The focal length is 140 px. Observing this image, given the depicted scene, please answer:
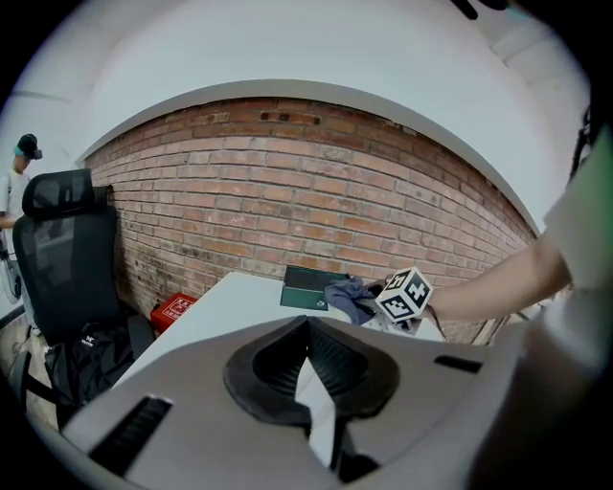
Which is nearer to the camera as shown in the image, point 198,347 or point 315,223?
point 198,347

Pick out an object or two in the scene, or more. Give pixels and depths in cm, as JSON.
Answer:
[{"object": "dark green box", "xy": [308, 288], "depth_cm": 43.3}]

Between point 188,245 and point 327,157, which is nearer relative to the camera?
point 327,157

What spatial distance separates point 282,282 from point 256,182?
15.78 inches

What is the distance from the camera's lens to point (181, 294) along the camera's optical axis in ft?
2.00

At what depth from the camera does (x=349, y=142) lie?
44.6 cm

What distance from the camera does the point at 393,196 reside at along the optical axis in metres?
0.49

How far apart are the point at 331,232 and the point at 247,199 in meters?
0.34

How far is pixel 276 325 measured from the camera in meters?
0.09

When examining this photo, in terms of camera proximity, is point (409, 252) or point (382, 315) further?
point (409, 252)

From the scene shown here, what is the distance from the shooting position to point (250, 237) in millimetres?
542

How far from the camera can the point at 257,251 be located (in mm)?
555

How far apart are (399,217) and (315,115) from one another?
0.50m

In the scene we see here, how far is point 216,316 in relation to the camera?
33.2cm

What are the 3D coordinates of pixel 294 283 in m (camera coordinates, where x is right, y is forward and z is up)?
(-0.038, 0.445, -0.122)

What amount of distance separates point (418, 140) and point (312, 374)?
2.738ft

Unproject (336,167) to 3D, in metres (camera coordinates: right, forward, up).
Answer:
(0.107, 0.472, 0.274)

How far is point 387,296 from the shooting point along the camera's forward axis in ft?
0.80
